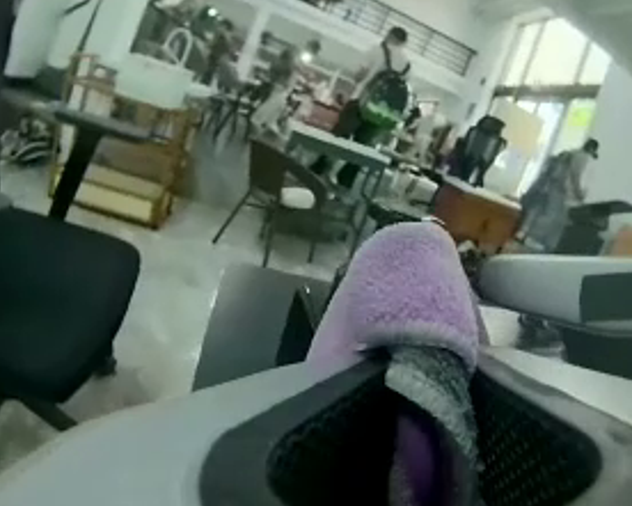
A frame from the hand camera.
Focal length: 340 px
The distance from the camera to the spot at pixel (x=140, y=301) is 1.5m.
Looking through the camera, the spot at pixel (x=207, y=294) is about 1.7m away.
Between the spot at pixel (x=156, y=129) and the spot at pixel (x=500, y=60), the distance is 5.0m.
The spot at pixel (x=500, y=60) has a depth from the camera of 4.3m.
